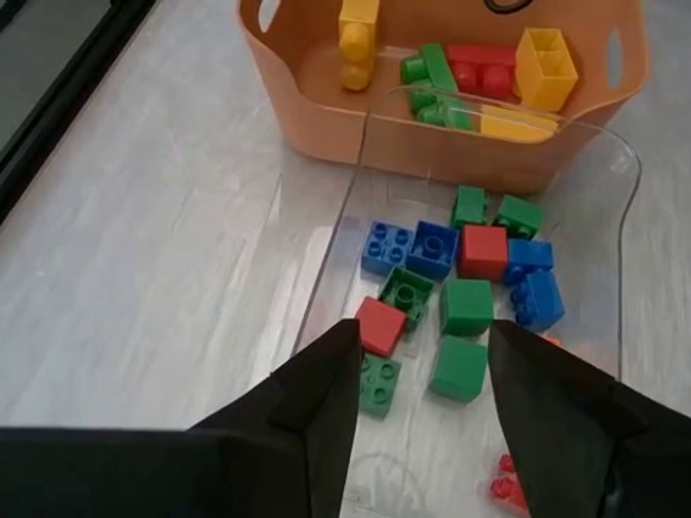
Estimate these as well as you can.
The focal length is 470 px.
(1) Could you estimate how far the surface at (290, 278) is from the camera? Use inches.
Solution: 13.9 inches
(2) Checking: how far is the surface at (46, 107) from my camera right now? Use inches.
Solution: 16.3 inches
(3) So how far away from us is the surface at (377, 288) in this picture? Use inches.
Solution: 13.7 inches
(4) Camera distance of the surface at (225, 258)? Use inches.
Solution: 14.2 inches
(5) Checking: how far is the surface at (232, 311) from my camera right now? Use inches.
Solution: 13.4 inches
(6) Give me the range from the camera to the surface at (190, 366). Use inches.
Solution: 12.6 inches
